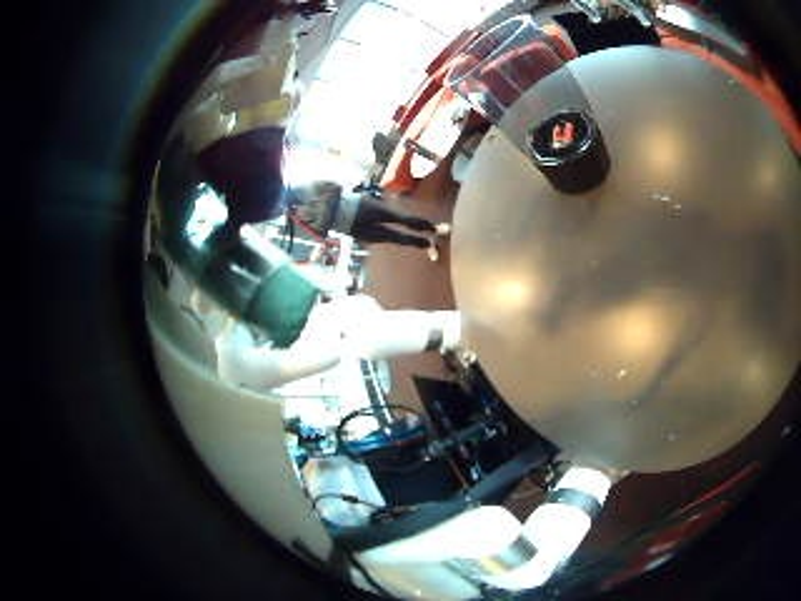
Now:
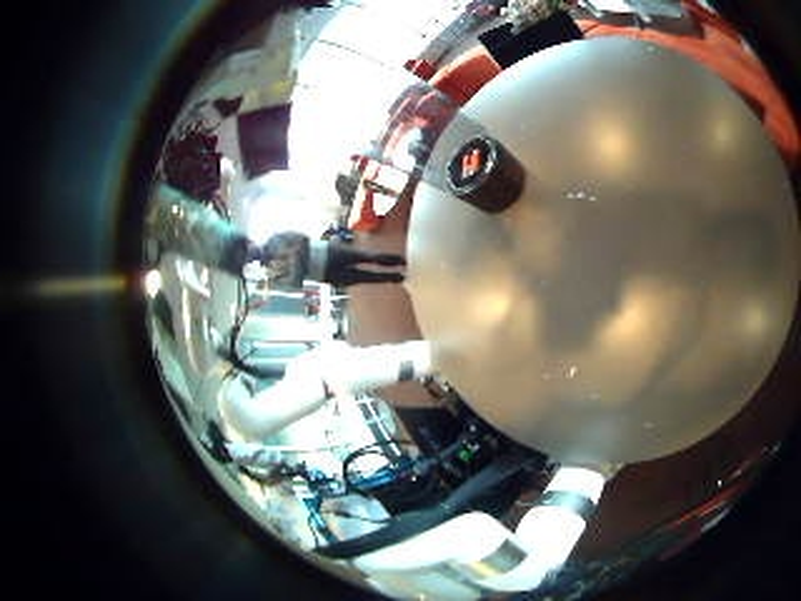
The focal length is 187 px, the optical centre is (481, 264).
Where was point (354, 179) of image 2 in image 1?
[393, 139]
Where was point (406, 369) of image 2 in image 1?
[433, 339]
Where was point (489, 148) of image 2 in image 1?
[586, 125]
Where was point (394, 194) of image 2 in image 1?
[436, 158]
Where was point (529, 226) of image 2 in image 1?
[604, 216]
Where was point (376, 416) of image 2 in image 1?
[374, 374]
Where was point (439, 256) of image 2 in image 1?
[491, 227]
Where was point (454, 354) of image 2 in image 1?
[489, 331]
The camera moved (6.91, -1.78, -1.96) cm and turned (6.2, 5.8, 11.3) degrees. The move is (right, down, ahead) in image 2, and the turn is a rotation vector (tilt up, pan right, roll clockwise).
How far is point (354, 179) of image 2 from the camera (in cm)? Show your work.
In image 1: (393, 139)
Lens distortion: too large to triangulate
Depth ≈ 378.5 cm
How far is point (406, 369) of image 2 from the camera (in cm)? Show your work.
In image 1: (433, 339)
Lens distortion: too large to triangulate
Depth ≈ 39.0 cm
